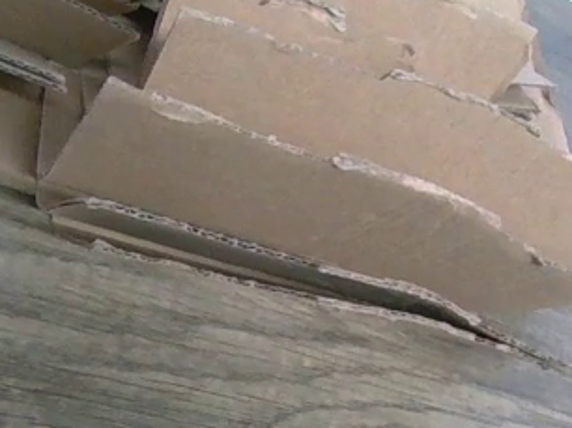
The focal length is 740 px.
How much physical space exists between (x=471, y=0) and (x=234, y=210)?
0.386ft

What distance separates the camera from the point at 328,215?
0.689ft

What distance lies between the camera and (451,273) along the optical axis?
0.235 meters

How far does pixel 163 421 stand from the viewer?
209mm

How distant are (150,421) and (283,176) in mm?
81

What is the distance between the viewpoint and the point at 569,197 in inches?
9.68

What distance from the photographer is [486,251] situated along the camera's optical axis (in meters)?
0.222

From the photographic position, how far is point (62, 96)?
0.211m

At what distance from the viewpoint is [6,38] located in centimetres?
20.4

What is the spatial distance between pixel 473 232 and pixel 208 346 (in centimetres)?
8.9

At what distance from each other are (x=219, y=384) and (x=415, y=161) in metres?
0.091

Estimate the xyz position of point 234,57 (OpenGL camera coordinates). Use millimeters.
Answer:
(-13, 39, -187)

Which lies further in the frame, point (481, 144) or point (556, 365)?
point (556, 365)

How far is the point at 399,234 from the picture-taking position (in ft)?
0.713

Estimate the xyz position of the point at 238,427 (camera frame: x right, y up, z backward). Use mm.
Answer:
(-15, -66, -222)

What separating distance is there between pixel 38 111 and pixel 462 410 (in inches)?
7.37

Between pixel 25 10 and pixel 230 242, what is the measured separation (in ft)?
0.280

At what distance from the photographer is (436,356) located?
287 millimetres

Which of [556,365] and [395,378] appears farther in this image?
[556,365]

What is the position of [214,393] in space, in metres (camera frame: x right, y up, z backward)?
(-0.022, -0.056, -0.224)

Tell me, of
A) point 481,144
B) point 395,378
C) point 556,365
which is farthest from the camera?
point 556,365

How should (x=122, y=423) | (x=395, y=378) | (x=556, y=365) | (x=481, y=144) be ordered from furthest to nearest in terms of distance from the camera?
(x=556, y=365) > (x=395, y=378) > (x=481, y=144) > (x=122, y=423)

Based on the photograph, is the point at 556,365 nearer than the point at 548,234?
No
